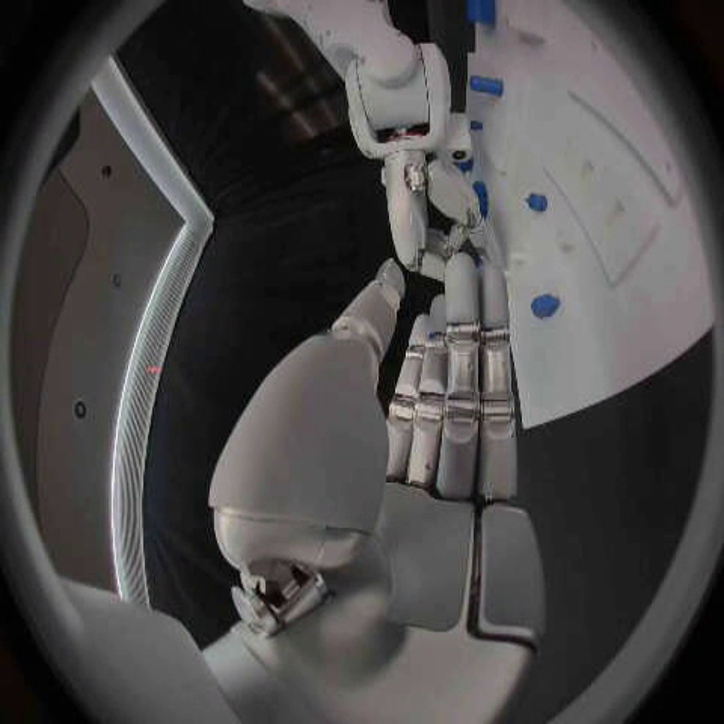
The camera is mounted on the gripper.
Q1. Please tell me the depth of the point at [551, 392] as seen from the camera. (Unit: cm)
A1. 16 cm

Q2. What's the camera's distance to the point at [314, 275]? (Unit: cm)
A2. 86 cm

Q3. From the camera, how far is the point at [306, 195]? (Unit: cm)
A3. 107 cm

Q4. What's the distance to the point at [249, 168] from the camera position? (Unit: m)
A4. 1.08 m

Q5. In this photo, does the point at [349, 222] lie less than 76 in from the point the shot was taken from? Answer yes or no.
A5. Yes

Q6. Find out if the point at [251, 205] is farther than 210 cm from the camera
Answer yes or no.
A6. No

